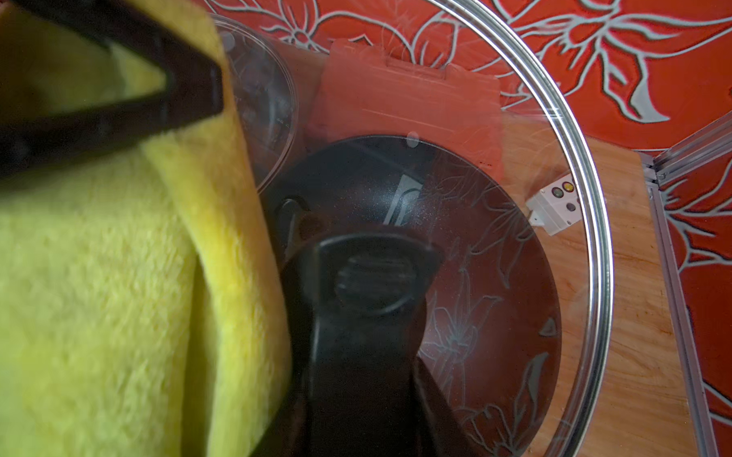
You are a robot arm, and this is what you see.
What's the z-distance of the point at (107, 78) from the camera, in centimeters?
6.4 cm

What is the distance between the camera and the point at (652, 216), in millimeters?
428 mm

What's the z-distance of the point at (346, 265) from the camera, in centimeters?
7.7 cm

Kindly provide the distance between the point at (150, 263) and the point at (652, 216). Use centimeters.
61.9 cm

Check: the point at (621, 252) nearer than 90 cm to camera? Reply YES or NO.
YES

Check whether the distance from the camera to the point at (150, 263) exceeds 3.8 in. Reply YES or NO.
NO

